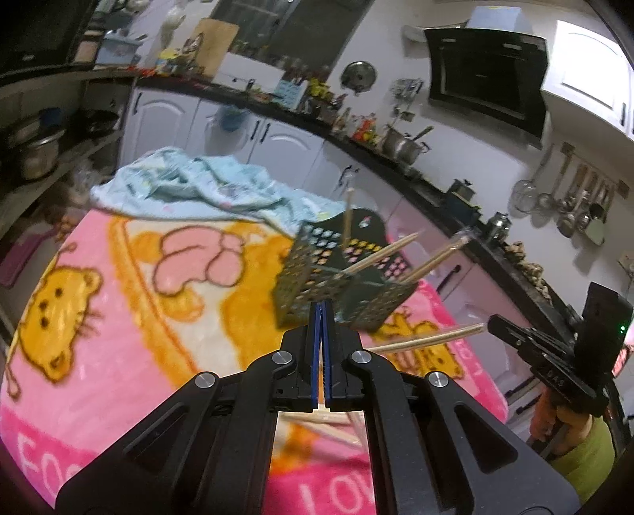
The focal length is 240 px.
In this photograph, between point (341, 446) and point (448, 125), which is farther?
point (448, 125)

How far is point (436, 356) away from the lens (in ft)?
1.272

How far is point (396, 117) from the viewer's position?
5.495 feet

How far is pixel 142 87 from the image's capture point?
839mm

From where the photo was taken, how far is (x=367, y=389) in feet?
0.214

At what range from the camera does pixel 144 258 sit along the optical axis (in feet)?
0.907

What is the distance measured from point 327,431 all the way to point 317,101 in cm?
200.3

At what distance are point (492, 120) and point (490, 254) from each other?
3.446ft

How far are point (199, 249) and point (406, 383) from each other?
349mm

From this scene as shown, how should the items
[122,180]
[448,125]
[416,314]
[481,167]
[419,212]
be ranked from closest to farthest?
[122,180] < [416,314] < [419,212] < [481,167] < [448,125]

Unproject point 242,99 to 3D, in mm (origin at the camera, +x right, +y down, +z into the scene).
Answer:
(-432, -886, 1167)

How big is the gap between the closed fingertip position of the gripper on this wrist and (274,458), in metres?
0.163

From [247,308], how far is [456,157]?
4.728 feet

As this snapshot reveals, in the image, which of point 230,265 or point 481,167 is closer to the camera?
point 230,265

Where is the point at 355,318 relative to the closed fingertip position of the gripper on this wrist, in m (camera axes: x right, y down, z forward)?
(0.055, 0.060, 0.209)

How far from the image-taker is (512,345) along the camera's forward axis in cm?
16.2

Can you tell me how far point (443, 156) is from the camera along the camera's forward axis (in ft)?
4.242

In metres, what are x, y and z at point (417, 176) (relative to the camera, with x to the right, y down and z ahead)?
(0.462, -0.350, 1.023)

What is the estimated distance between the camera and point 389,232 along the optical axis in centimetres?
89.8

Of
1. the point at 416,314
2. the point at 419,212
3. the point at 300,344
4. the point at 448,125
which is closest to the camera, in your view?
the point at 300,344

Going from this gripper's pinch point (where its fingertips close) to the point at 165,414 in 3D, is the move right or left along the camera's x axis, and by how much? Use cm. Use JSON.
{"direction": "left", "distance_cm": 4.3}

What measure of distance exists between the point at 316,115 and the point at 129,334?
6.309ft

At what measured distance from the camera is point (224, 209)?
0.445m

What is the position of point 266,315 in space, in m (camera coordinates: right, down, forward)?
(-0.066, 0.082, 0.308)

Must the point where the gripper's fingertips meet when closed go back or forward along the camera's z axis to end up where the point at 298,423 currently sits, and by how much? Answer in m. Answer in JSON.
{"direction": "forward", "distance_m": 0.073}

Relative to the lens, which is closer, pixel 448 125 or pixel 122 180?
pixel 122 180

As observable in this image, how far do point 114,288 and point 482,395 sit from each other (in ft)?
2.064
